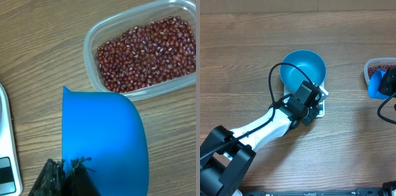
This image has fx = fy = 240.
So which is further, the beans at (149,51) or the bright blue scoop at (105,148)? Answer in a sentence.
Comparing the beans at (149,51) with the bright blue scoop at (105,148), the object at greater depth is the beans.
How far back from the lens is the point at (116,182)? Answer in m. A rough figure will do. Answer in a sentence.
The photo places the point at (116,182) at a depth of 0.10 meters.
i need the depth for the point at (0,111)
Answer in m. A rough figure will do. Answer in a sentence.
The point at (0,111) lies at roughly 0.36 meters from the camera.
